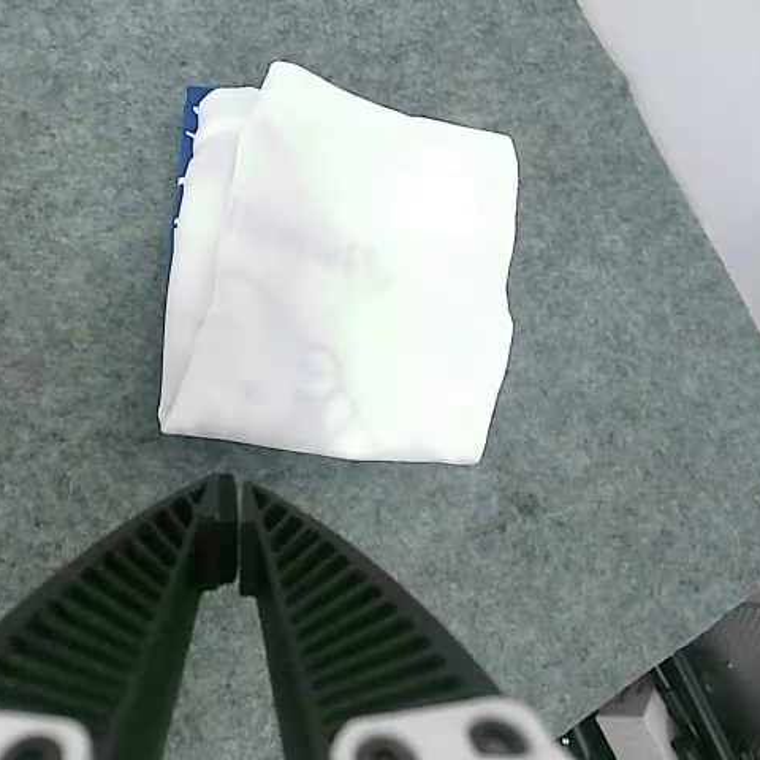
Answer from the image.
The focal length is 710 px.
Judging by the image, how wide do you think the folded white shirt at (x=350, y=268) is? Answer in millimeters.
150 mm.
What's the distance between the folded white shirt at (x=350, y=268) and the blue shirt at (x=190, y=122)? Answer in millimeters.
113 mm.
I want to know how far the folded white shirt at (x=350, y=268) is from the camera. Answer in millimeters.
304 mm.
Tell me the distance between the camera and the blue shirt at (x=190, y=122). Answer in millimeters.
344 mm.
